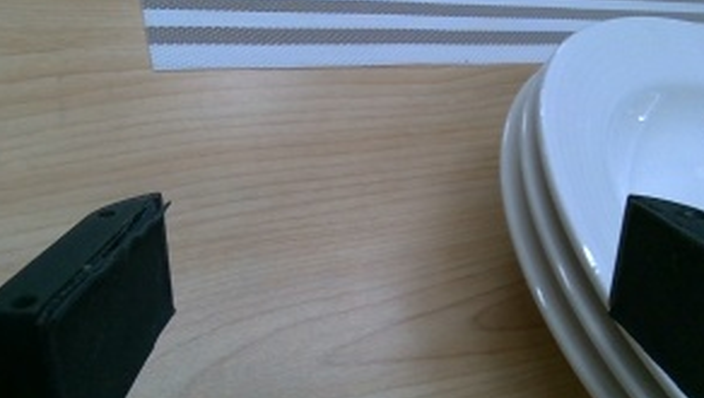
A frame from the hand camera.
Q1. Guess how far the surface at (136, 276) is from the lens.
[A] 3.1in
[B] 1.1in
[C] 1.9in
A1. [A]

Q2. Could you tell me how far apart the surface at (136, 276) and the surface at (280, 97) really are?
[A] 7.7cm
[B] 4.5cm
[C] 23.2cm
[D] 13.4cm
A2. [D]

